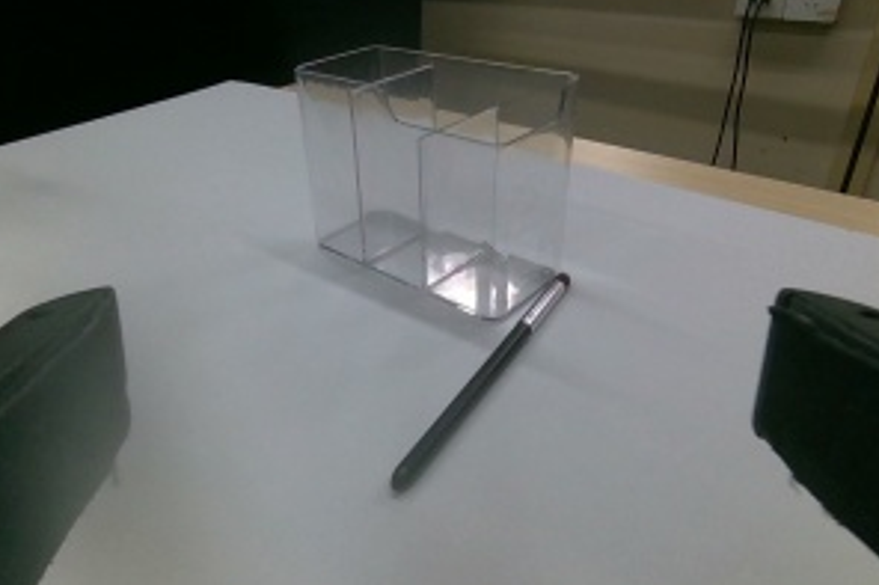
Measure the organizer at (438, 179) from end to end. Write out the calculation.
Physical size ~ 13.3 cm
Edge pixels: (307, 167), (566, 199)
Size in the image = sqrt((566 - 307)**2 + (199 - 167)**2) = 261 px
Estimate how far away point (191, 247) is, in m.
0.378
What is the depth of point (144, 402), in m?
0.265
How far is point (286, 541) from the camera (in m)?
0.203
